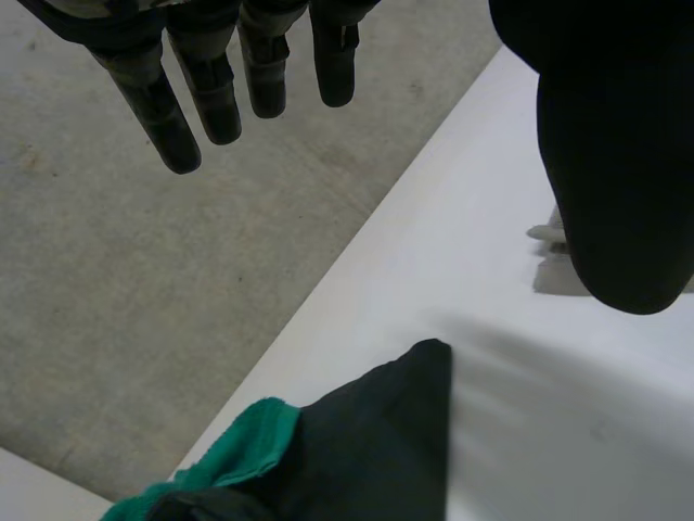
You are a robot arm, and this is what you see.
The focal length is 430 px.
What's the z-distance of the point at (x=386, y=188) from the camera (mm)? Roughly is fine. about 701 mm
Along the viewing direction, how far away is the point at (x=464, y=380) (mm)? Roughly is fine. about 267 mm
How far is the point at (x=633, y=434) from me, looking through this camera (mm)? Roughly is fine. about 172 mm
What's the z-distance of the point at (x=197, y=279) from the camera (mm)? Roughly is fine. about 619 mm
Could you check if the point at (x=459, y=105) is closer to the camera than 1000 mm? yes
Find the depth of the point at (x=342, y=141). Report lengths in mm. Roughly is fine. about 671 mm
How far back from the lens is the point at (x=155, y=343) (mm)? Roughly is fine. about 608 mm
Kindly provide the distance between the point at (x=197, y=279) and the point at (x=386, y=188). Report lengths in mm. Roughly is fine. about 328 mm
